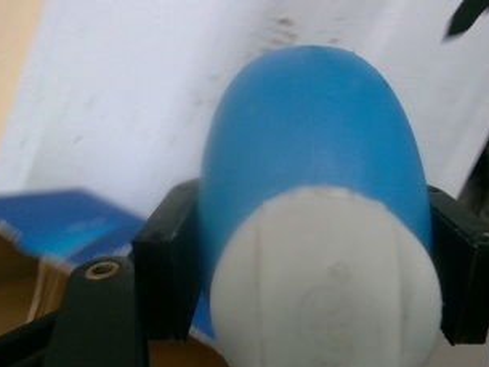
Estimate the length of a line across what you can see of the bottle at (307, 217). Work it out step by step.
Real size: about 5.5 cm
Edge pixels: (199, 226), (429, 208)
Size in pixels = sqrt((429 - 199)^2 + (226 - 208)^2) = 231 px
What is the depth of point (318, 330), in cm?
5.6
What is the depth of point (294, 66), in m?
0.09
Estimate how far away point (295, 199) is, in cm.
6.5
